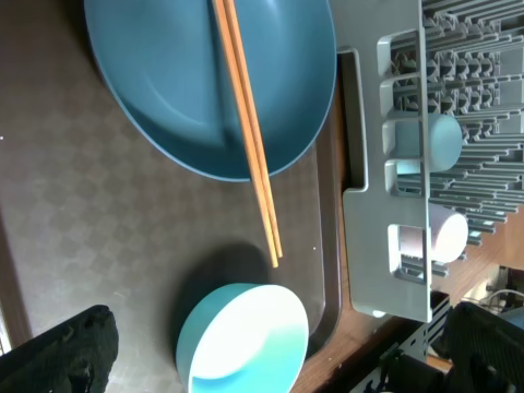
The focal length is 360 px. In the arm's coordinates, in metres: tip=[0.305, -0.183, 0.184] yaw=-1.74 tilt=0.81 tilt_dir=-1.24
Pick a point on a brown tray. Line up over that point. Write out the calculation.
Brown tray: at (105, 228)
Going straight down, the gripper lands at: (83, 225)
Offset right in the image ≈ 0.014 m
Offset up in the image ≈ -0.004 m
Image right, in the arm's axes = (cos(yaw), sin(yaw)) = (cos(-1.74), sin(-1.74)) = (-0.168, -0.986)
Image up, in the arm's axes = (-sin(yaw), cos(yaw)) = (0.986, -0.168)
Move = offset right × image right + offset up × image up = 0.014 × (-0.168, -0.986) + (-0.004) × (0.986, -0.168) = (-0.006, -0.013) m
Target = tip + move = (0.305, -0.183) + (-0.006, -0.013) = (0.299, -0.196) m
Distance to move = √((-0.006)² + (-0.013)²) = 0.014 m
Already lined up (within 0.02 m)? 0.014 < 0.02, so yes
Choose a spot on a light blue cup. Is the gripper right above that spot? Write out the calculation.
Light blue cup: at (243, 336)
Going straight down, the gripper lands at: (83, 225)
Offset right in the image ≈ 0.131 m
Offset up in the image ≈ -0.122 m
Image right, in the arm's axes = (cos(yaw), sin(yaw)) = (cos(-1.74), sin(-1.74)) = (-0.168, -0.986)
Image up, in the arm's axes = (-sin(yaw), cos(yaw)) = (0.986, -0.168)
Move = offset right × image right + offset up × image up = 0.131 × (-0.168, -0.986) + (-0.122) × (0.986, -0.168) = (-0.142, -0.109) m
Target = tip + move = (0.305, -0.183) + (-0.142, -0.109) = (0.163, -0.292) m
Distance to move = √((-0.142)² + (-0.109)²) = 0.179 m
Lined up (within 0.02 m)? 0.179 ≥ 0.02, so no
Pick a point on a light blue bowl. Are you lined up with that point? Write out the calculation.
Light blue bowl: at (153, 36)
Going straight down, the gripper lands at: (83, 225)
Offset right in the image ≈ 0.050 m
Offset up in the image ≈ 0.131 m
Image right, in the arm's axes = (cos(yaw), sin(yaw)) = (cos(-1.74), sin(-1.74)) = (-0.168, -0.986)
Image up, in the arm's axes = (-sin(yaw), cos(yaw)) = (0.986, -0.168)
Move = offset right × image right + offset up × image up = 0.050 × (-0.168, -0.986) + 0.131 × (0.986, -0.168) = (0.121, -0.071) m
Target = tip + move = (0.305, -0.183) + (0.121, -0.071) = (0.426, -0.254) m
Distance to move = √(0.121² + (-0.071)²) = 0.140 m
Lined up (within 0.02 m)? 0.140 ≥ 0.02, so no
